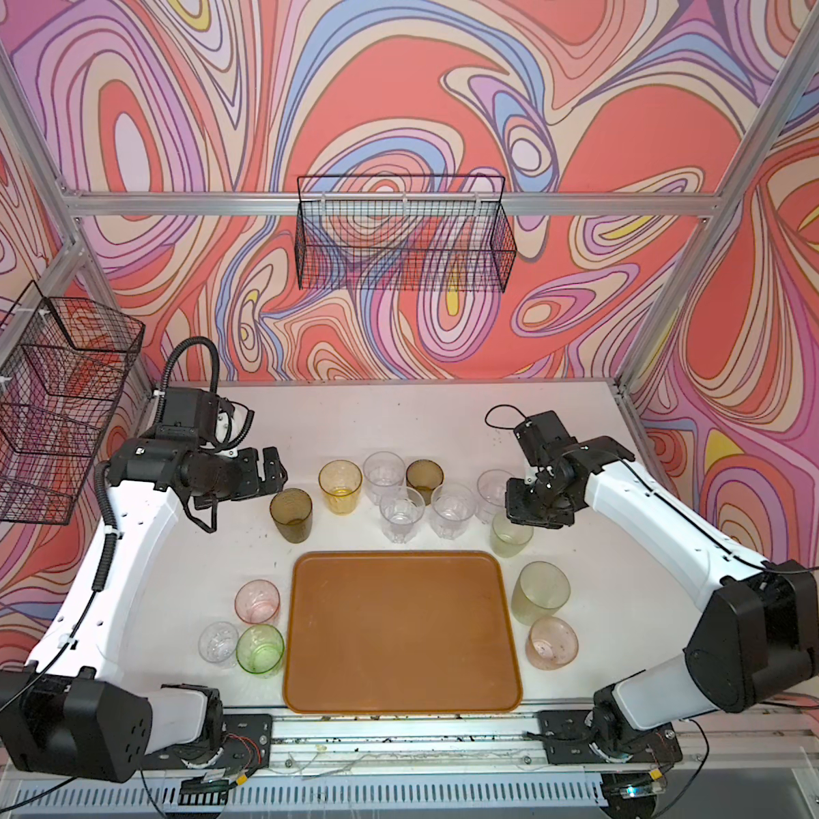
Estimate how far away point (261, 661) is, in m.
0.83
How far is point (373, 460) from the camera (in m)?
0.98
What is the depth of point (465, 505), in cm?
96.4
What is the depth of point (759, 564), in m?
0.46
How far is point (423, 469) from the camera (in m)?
0.98
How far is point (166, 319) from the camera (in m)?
1.12
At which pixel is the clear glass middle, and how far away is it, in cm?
(453, 505), 96.9 cm
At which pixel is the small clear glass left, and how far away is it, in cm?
(218, 641), 81.6 cm
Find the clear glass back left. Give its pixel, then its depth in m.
(383, 472), 1.039 m
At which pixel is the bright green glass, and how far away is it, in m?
(259, 650), 0.834 m
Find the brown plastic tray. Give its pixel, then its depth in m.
(372, 632), 0.855 m
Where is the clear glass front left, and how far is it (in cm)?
(400, 507), 97.8 cm
